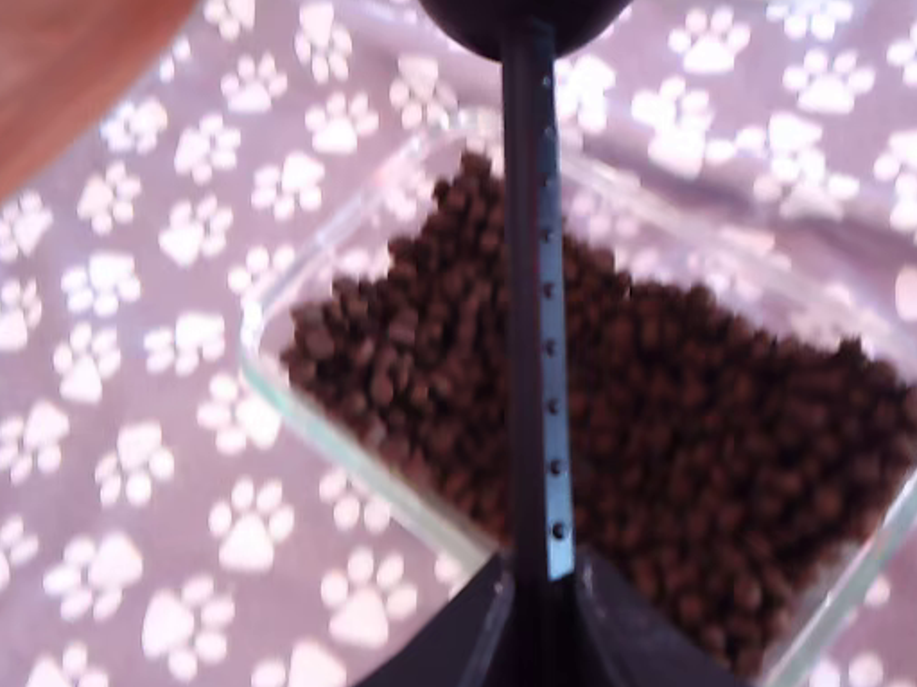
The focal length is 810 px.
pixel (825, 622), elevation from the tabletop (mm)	58
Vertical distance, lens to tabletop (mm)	260
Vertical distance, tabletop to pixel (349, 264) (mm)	49
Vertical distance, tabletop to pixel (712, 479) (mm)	44
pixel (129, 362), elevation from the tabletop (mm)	0
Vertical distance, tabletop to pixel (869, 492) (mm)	57
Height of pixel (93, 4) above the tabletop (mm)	0
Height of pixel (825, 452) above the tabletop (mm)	56
